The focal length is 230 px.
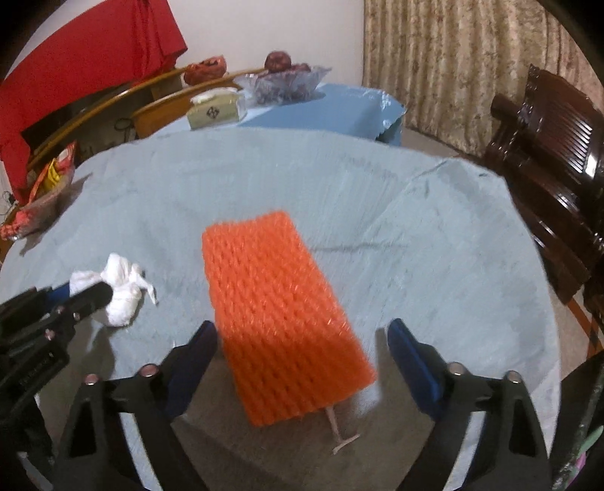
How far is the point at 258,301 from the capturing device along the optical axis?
11.6cm

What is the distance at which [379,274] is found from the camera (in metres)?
0.148

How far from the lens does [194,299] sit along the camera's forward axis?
148mm

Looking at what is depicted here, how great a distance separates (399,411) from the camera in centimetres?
9.2

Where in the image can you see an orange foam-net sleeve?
(276, 314)

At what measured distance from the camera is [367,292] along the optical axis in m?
0.140

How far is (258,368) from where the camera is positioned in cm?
9.5

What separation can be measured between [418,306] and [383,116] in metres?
0.723

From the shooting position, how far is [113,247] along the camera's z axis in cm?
19.4

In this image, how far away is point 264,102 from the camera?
1.618ft

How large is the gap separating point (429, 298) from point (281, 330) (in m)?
0.095

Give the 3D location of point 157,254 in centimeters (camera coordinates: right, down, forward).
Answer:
(-13.1, -0.3, 18.0)

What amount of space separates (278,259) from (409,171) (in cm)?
18.4

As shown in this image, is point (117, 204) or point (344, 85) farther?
point (344, 85)

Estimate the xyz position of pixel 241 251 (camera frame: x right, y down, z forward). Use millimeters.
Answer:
(-37, -4, 138)

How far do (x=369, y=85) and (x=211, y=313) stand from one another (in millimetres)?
2496

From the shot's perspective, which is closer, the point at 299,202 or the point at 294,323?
the point at 294,323

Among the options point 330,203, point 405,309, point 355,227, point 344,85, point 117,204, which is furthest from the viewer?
point 344,85
